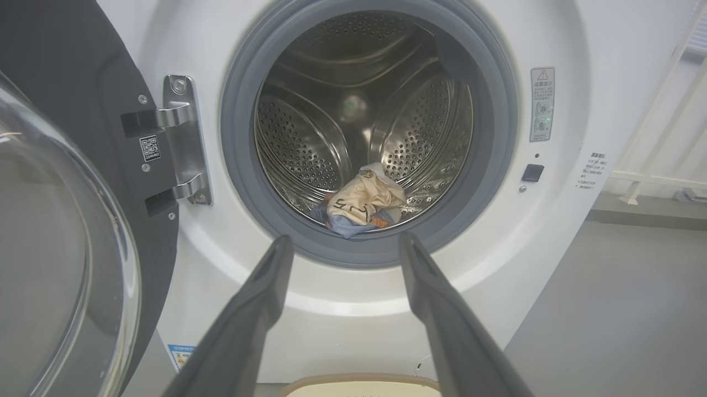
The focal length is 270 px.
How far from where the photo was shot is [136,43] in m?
0.222

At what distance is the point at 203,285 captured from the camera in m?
0.357

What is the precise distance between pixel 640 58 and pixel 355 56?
1.464 ft

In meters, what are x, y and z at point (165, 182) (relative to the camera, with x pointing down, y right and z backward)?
(-0.028, -0.178, -0.249)

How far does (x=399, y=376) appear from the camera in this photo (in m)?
0.422

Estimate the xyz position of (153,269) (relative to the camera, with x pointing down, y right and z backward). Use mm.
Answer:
(56, -194, -254)

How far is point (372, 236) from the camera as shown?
1.399 feet

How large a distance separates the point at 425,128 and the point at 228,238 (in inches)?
19.76

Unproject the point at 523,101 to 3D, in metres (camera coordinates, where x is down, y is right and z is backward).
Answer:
(-0.121, 0.185, -0.289)

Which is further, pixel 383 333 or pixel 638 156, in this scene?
pixel 638 156

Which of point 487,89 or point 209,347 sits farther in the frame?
point 487,89

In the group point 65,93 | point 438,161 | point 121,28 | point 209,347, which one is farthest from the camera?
point 438,161

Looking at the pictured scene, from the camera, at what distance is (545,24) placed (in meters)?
0.251

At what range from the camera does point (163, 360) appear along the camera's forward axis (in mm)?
493

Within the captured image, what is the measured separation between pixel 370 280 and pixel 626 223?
1659 mm

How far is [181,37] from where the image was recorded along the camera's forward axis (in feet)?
0.781

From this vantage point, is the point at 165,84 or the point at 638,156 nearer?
the point at 165,84

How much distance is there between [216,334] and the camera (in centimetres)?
6.3

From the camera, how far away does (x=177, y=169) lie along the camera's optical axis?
11.02 inches

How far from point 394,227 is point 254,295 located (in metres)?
0.380

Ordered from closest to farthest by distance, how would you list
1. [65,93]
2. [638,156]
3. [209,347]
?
[209,347]
[65,93]
[638,156]

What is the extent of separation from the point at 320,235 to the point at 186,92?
0.237 metres

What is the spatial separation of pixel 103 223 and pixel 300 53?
519mm
